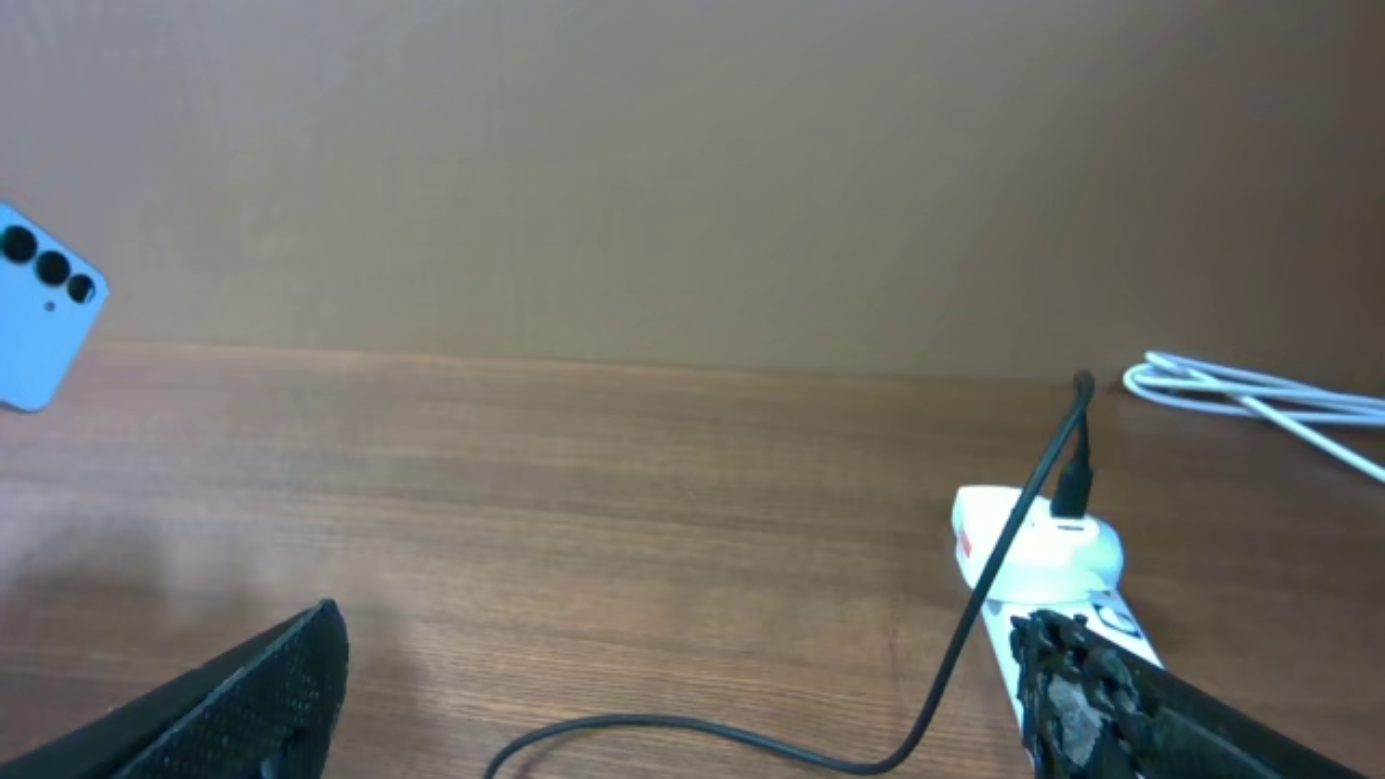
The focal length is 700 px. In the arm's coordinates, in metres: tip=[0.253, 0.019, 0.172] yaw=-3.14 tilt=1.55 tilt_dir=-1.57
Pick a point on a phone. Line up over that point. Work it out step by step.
Phone: at (55, 291)
Where the gripper would land: below the image
Error right in the image ≈ -0.266 m
Error up in the image ≈ 0.208 m
Image right, in the arm's axes = (cos(yaw), sin(yaw)) = (cos(-3.14), sin(-3.14)) = (-1.000, -0.002)
Image up, in the arm's axes = (-sin(yaw), cos(yaw)) = (0.002, -1.000)
Move = error right × image right + error up × image up = -0.266 × (-1.000, -0.002) + 0.208 × (0.002, -1.000) = (0.266, -0.207) m
Goal = tip + move = (0.253, 0.019) + (0.266, -0.207) = (0.519, -0.188) m
Distance to move = √(0.266² + (-0.207)²) = 0.337 m
Lined up to begin with (within 0.02 m)? 0.337 ≥ 0.02, so no
